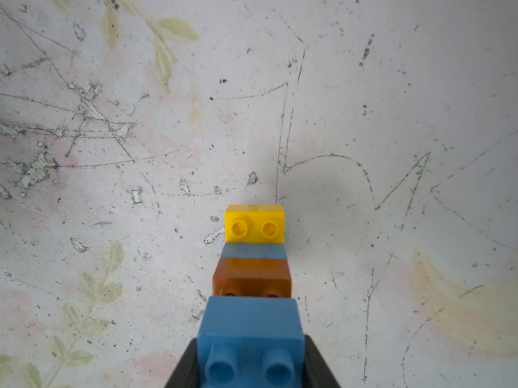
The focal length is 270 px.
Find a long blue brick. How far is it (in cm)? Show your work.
Pixel: (235, 250)
Endpoints: (222, 250), (285, 251)
Size in the image = sqrt((285 - 222)^2 + (251 - 250)^2) = 63 px
True size ≈ 3.1 cm
Depth = focal length * true size / size in the image = 270 * 3.1 / 63 = 13.3 cm
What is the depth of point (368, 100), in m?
0.181
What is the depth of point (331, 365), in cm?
21.7
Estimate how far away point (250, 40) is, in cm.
17.9
